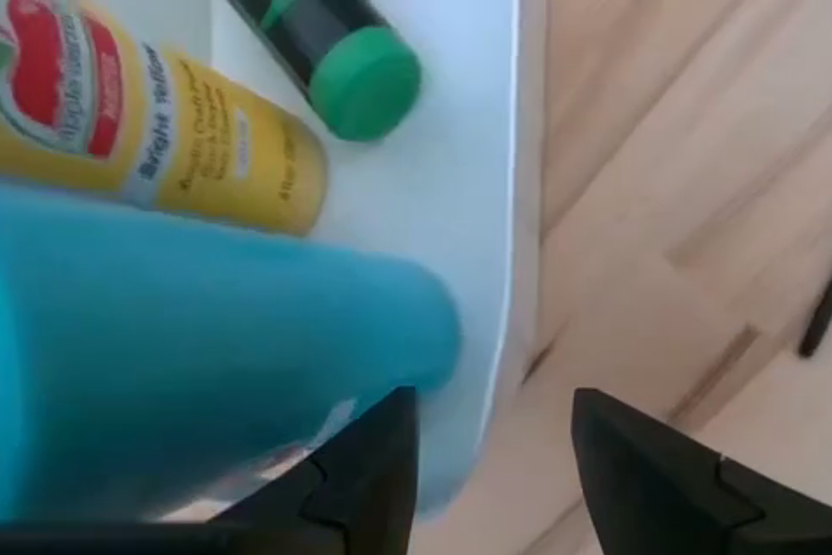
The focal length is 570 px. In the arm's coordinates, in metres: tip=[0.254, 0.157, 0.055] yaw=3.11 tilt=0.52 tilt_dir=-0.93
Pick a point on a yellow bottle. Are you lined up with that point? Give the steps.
Yellow bottle: pixel (34, 96)
Going straight down, the gripper lands at: (555, 392)
Error right in the picture ≈ -0.075 m
Error up in the picture ≈ 0.060 m
Picture right, in the arm's axes = (cos(yaw), sin(yaw)) = (cos(3.11), sin(3.11)) = (-1.000, 0.032)
Picture up, in the arm's axes = (-sin(yaw), cos(yaw)) = (-0.032, -1.000)
Move = error right × picture right + error up × picture up = -0.075 × (-1.000, 0.032) + 0.060 × (-0.032, -1.000) = (0.073, -0.062) m
Goal = tip + move = (0.254, 0.157) + (0.073, -0.062) = (0.327, 0.095) m
Length of the move = √(0.073² + (-0.062)²) = 0.096 m
Lined up (within 0.02 m)? 0.096 ≥ 0.02, so no
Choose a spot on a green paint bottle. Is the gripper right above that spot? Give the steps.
Green paint bottle: pixel (347, 60)
Going straight down, the gripper lands at: (555, 392)
Error right in the picture ≈ -0.050 m
Error up in the picture ≈ 0.094 m
Picture right, in the arm's axes = (cos(yaw), sin(yaw)) = (cos(3.11), sin(3.11)) = (-1.000, 0.032)
Picture up, in the arm's axes = (-sin(yaw), cos(yaw)) = (-0.032, -1.000)
Move = error right × picture right + error up × picture up = -0.050 × (-1.000, 0.032) + 0.094 × (-0.032, -1.000) = (0.047, -0.096) m
Goal = tip + move = (0.254, 0.157) + (0.047, -0.096) = (0.301, 0.061) m
Length of the move = √(0.047² + (-0.096)²) = 0.107 m
Lined up (within 0.02 m)? 0.107 ≥ 0.02, so no
